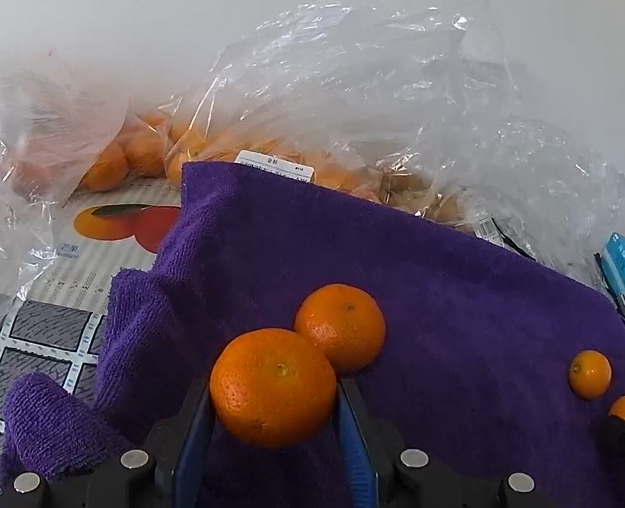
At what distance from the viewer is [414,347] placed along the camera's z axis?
0.616 ft

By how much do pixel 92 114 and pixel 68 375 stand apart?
0.187 meters

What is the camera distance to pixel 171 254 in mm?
152

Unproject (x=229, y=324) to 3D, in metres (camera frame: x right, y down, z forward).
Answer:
(-0.037, 0.032, 0.162)

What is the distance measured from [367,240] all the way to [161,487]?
19.0cm

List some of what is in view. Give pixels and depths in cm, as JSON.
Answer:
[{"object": "purple towel", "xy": [459, 298], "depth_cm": 23.4}, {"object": "mandarin", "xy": [340, 327], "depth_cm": 15.1}]

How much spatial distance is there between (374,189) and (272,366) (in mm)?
202

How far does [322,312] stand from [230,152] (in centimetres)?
15.6

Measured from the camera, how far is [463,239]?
238 mm

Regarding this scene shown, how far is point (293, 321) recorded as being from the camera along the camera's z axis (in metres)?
0.177

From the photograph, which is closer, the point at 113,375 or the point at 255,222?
the point at 113,375

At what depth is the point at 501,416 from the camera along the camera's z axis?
0.164 metres

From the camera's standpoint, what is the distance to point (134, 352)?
0.108 meters

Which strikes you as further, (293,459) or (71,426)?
(293,459)

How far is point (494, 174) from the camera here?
0.977 feet

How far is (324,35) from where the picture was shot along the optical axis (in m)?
0.243

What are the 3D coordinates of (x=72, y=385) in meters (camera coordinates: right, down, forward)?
(-0.096, 0.051, 0.118)

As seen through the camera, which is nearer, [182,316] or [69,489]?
[69,489]
